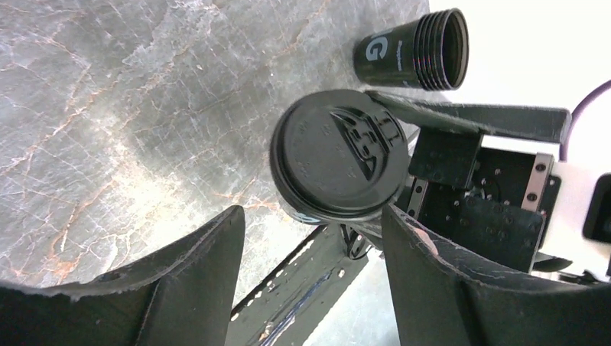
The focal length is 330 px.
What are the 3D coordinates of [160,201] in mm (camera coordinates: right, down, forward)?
(-119, 24, 275)

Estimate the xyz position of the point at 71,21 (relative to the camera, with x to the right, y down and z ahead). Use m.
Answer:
(-0.154, -0.100, 0.219)

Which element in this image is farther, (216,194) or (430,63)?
(430,63)

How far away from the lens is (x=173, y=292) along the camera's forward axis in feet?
0.251

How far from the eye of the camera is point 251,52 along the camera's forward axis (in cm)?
32.1

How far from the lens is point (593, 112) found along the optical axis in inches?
20.74

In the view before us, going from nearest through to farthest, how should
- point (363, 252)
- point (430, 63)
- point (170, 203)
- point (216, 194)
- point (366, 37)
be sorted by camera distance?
point (170, 203) < point (216, 194) < point (430, 63) < point (366, 37) < point (363, 252)

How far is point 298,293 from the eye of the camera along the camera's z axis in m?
0.408

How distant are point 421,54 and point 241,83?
198mm

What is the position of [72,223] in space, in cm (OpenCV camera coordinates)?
(-16.2, 3.5, 23.3)

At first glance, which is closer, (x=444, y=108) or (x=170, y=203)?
(x=444, y=108)

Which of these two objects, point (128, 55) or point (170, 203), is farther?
point (170, 203)

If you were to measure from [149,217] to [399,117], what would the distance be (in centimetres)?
21.1

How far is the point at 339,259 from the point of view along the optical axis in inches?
17.90

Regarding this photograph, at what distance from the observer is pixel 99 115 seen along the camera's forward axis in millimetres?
237

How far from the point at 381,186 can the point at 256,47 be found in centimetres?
20.5

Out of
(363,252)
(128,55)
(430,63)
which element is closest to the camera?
(128,55)

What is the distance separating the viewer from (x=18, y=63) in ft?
0.670

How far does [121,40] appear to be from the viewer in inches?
9.48

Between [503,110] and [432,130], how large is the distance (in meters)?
0.056

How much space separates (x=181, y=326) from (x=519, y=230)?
0.205 meters

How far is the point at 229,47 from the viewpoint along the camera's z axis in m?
0.303

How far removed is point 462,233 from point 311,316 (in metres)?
0.264
